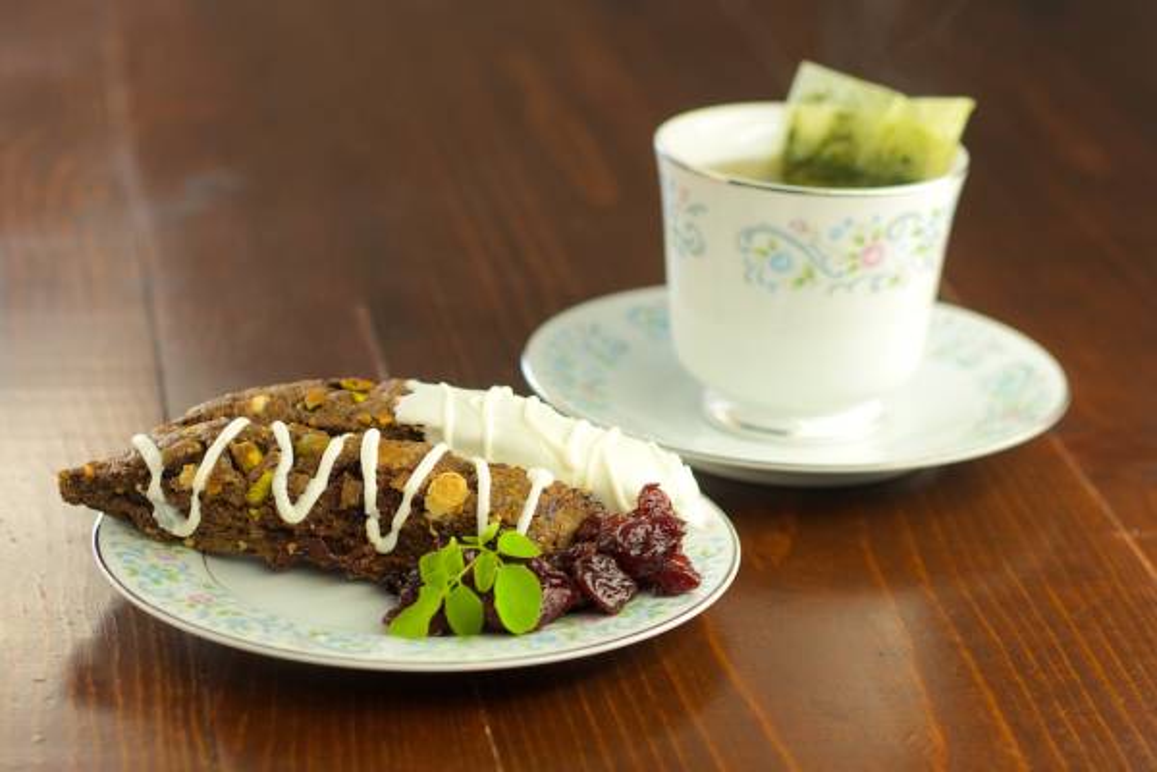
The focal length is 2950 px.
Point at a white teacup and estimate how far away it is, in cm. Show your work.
Location: (795, 276)
Edge pixels: (683, 114), (880, 412)
Size in pixels = √((880 - 683)² + (412 - 114)²) = 357 px
Physical size ≈ 9.8 cm
Distance = focal length · physical size / size in pixels = 2950 · 9.8 / 357 = 81.0 cm
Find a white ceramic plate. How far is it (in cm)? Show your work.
Location: (359, 608)
Edge pixels: (105, 574), (712, 603)
Size in pixels = √((712 - 105)² + (603 - 574)²) = 608 px
Physical size ≈ 14.2 cm
Distance = focal length · physical size / size in pixels = 2950 · 14.2 / 608 = 68.9 cm
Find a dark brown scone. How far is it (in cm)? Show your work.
Location: (338, 502)
Edge pixels: (60, 475), (600, 510)
Size in pixels = √((600 - 60)² + (510 - 475)²) = 541 px
Physical size ≈ 13.1 cm
Distance = focal length · physical size / size in pixels = 2950 · 13.1 / 541 = 71.4 cm
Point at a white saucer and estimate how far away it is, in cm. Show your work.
Location: (909, 435)
Edge pixels: (523, 373), (1063, 412)
Size in pixels = √((1063 - 523)² + (412 - 373)²) = 541 px
Physical size ≈ 15.4 cm
Distance = focal length · physical size / size in pixels = 2950 · 15.4 / 541 = 84.0 cm
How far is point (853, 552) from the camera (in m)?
0.769
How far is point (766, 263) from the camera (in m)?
0.799
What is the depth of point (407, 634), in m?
0.682
